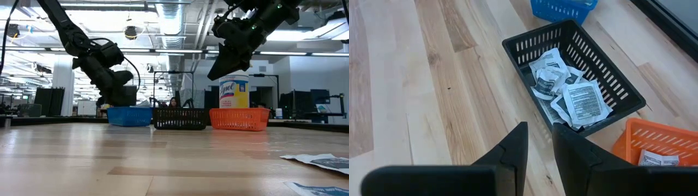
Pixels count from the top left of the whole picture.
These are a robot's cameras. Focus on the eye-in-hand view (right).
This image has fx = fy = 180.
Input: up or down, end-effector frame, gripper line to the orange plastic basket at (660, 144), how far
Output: Down 6.0 centimetres.
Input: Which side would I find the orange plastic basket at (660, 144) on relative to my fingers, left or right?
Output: Right.
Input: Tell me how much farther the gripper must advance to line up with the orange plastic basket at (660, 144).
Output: 6.9 centimetres.
